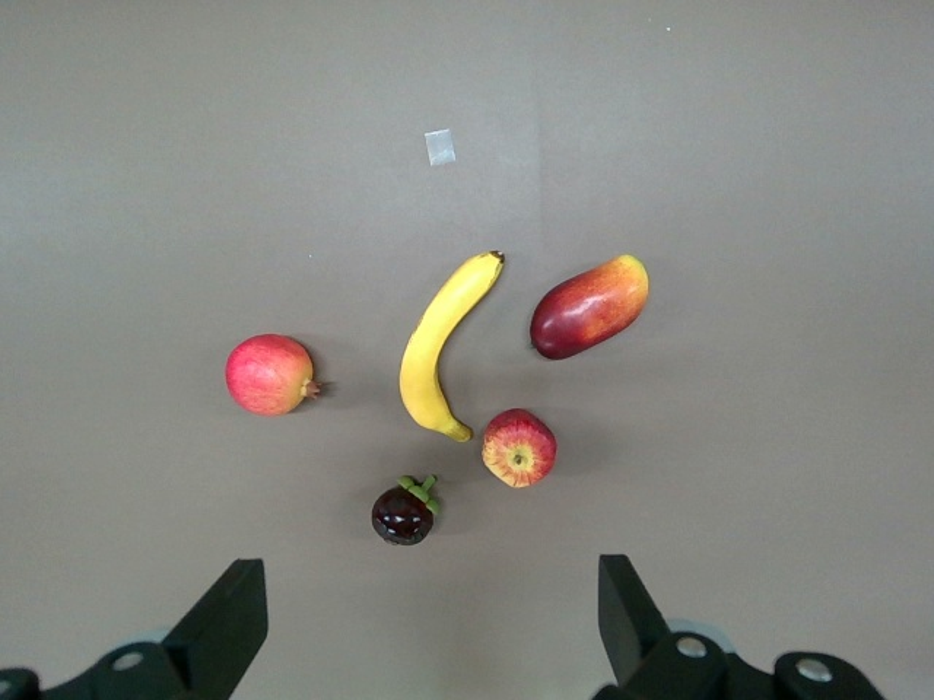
Prompt: For the gripper to line up with the banana, what vertical move in the tool frame is needed? I need it in cm.
Response: up 4.1

Prompt: Exercise: find the lateral displacement from the fingertips to the apple. I need it in cm.
Response: right 5.3

Prompt: depth of the apple
I need it in cm. Digits only.
Response: 51.9

Prompt: In the direction the gripper is pointing, how far off is the banana? I need it in cm. Digits only.
Response: 38.0

